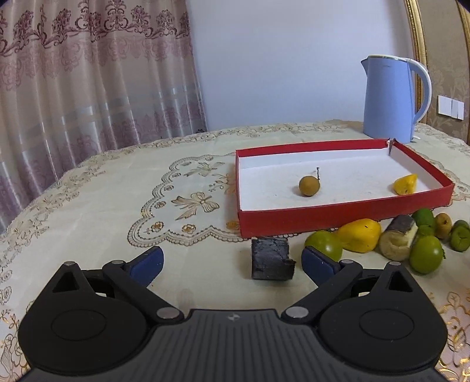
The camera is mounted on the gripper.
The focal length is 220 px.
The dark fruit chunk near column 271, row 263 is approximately 2.9 cm in width.
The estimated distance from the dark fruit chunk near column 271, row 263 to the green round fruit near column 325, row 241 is 4.8 cm.
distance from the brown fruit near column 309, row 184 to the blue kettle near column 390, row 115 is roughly 39.1 cm
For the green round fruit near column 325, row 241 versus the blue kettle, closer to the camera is the green round fruit.
